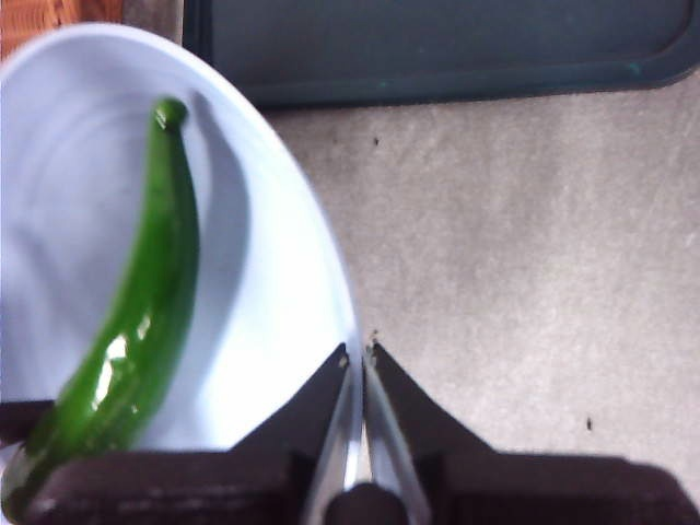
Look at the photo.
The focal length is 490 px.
the pepper located at (143, 307) depth value ... 0.158 meters.
proximity winner the spot at pixel (144, 383) vs the spot at pixel (655, 178) ... The spot at pixel (144, 383).
the spot at pixel (39, 487) vs the spot at pixel (412, 389) nearer camera ... The spot at pixel (412, 389).
the spot at pixel (163, 289) depth (from camera) ... 0.158 meters.
camera depth of the spot at pixel (478, 79) ... 0.228 meters.
lens-to-spot at pixel (10, 333) distance ... 0.176 meters.
